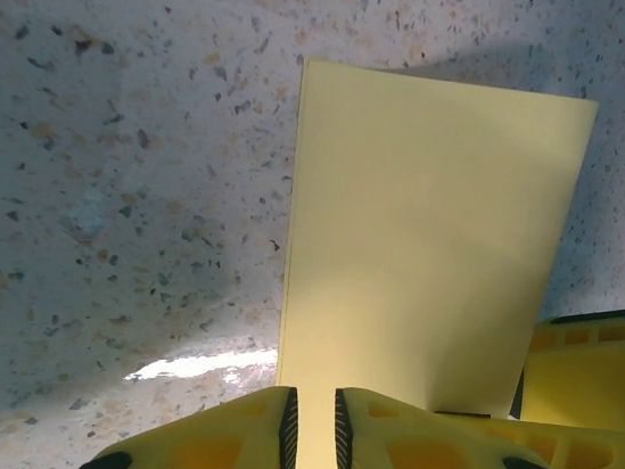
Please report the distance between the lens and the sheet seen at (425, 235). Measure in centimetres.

12.7

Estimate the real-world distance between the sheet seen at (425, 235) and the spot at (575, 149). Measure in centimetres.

5.3

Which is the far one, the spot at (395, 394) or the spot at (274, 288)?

spot at (395, 394)

